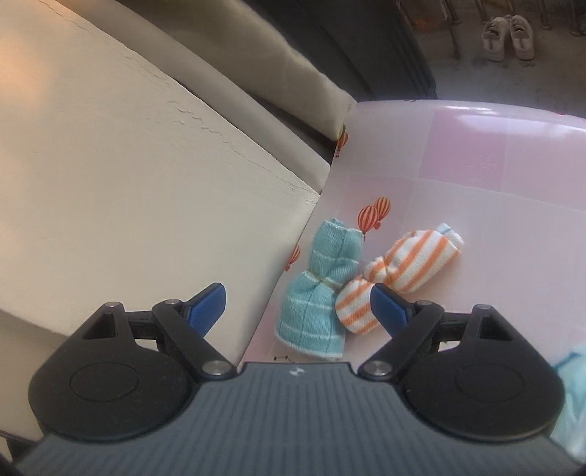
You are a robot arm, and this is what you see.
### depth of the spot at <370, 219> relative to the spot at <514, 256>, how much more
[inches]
4.6 inches

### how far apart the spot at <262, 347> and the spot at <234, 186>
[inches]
8.0 inches

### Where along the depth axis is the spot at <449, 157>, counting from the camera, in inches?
10.1 inches

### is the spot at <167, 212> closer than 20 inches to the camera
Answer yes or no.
yes

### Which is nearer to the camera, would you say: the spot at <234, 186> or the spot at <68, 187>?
the spot at <68, 187>

